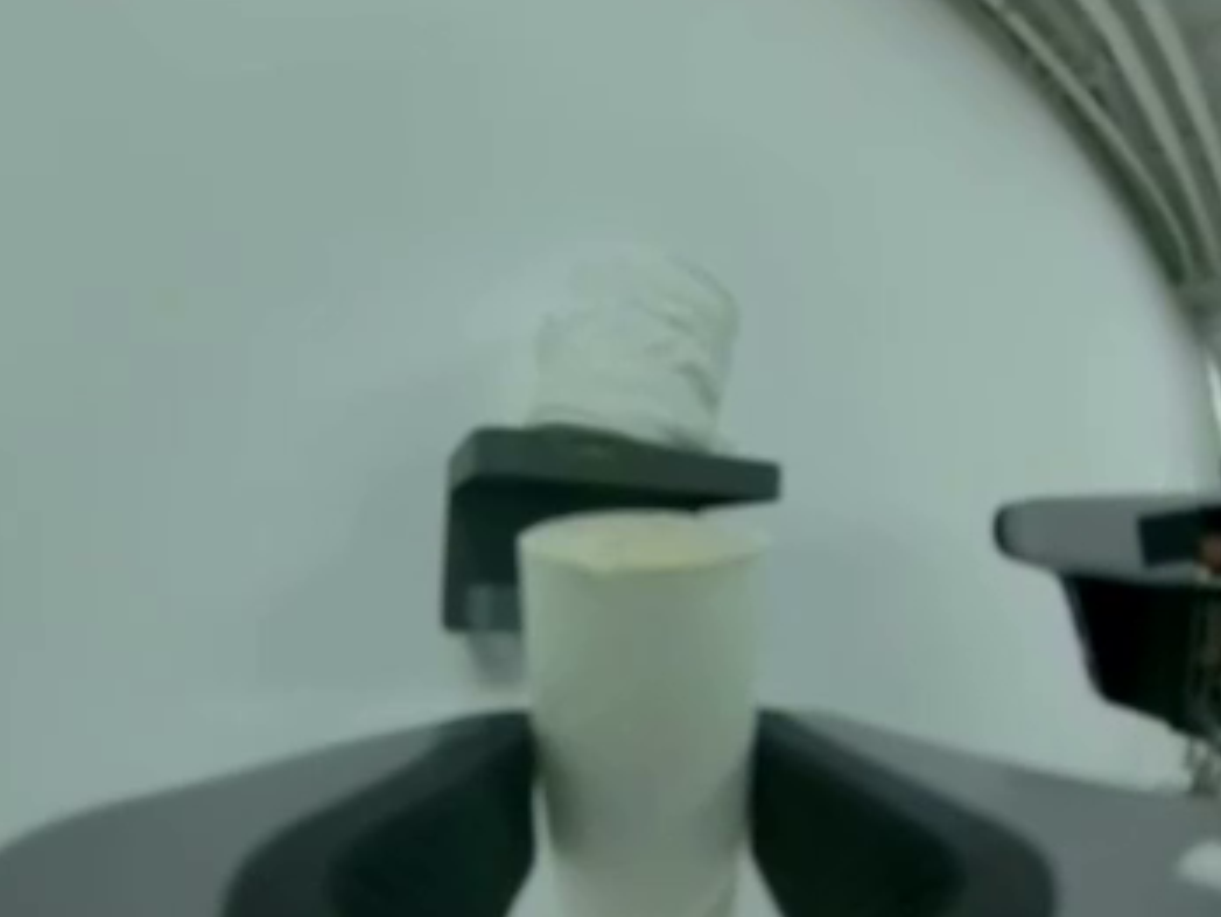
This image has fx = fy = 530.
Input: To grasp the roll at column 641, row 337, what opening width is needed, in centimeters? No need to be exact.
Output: The physical width of the roll at column 641, row 337 comes out to 10 centimeters.
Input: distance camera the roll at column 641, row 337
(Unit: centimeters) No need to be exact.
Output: The roll at column 641, row 337 lies at roughly 25 centimeters from the camera.
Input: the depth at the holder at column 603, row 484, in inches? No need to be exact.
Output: The distance between the lens and the holder at column 603, row 484 is 9 inches.
